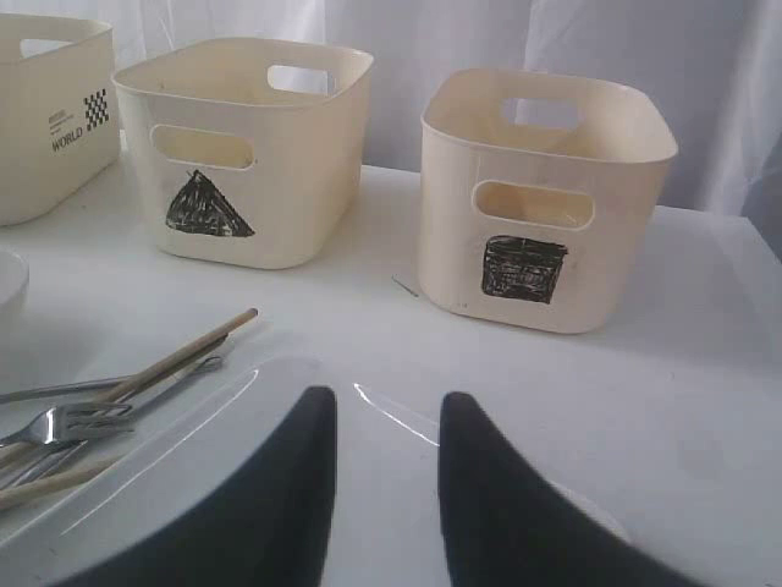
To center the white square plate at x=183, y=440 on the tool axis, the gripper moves 10.9 centimeters left and 12.8 centimeters down.
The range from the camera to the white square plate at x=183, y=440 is 32.7 centimeters.
